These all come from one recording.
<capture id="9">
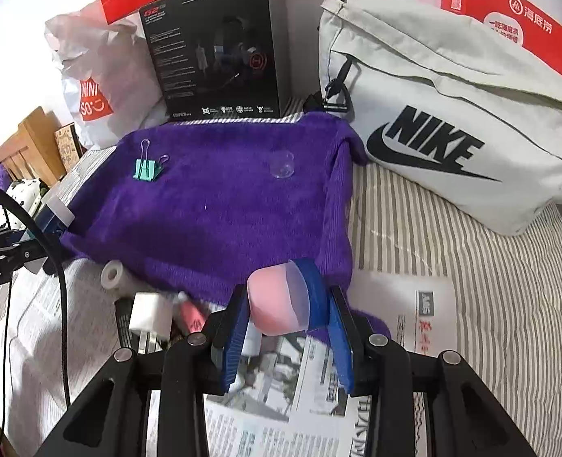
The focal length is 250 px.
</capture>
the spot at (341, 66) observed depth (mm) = 214
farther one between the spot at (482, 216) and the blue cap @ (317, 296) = spot at (482, 216)
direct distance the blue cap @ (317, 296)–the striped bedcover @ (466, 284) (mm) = 161
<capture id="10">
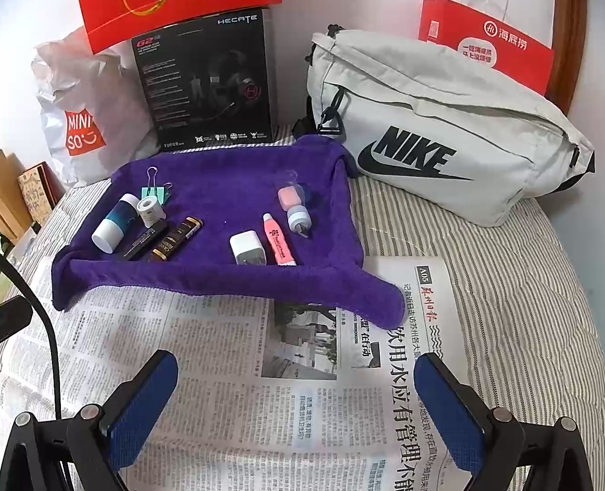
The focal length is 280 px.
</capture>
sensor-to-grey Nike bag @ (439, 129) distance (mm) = 268
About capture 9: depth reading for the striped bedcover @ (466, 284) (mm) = 172
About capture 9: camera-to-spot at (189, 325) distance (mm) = 170
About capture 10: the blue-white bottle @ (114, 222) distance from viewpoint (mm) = 281
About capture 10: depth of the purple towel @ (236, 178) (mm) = 368
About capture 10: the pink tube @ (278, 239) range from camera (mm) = 275
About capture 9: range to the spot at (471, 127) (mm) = 156
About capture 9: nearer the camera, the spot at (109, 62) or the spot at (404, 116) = spot at (404, 116)
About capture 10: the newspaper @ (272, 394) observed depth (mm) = 190
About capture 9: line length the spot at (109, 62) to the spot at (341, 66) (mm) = 340
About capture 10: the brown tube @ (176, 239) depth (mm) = 282
